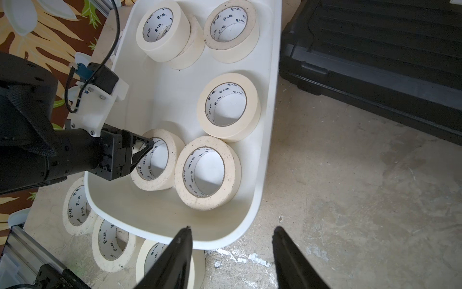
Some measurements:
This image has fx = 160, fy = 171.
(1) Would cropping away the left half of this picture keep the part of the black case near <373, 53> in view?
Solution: yes
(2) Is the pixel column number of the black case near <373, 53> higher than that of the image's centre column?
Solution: yes
